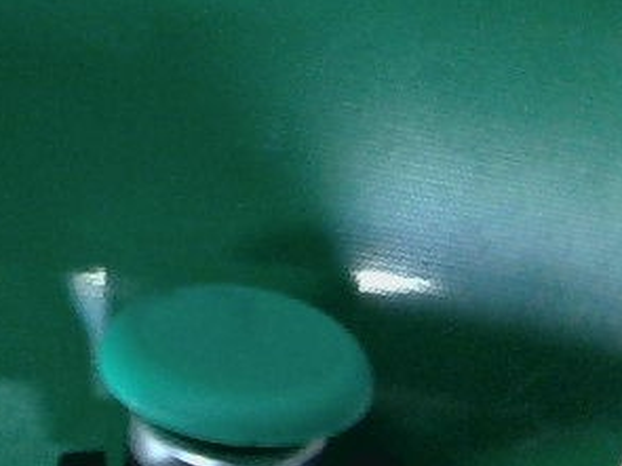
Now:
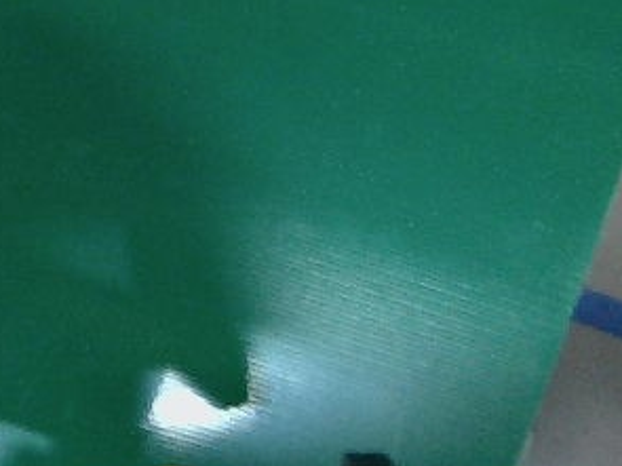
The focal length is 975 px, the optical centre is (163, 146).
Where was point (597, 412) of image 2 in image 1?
out of view
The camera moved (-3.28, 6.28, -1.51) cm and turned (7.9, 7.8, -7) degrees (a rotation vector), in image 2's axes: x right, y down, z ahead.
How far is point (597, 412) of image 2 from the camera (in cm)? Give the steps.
In image 1: out of view, so can't triangulate
Estimated depth ≈ 28.3 cm
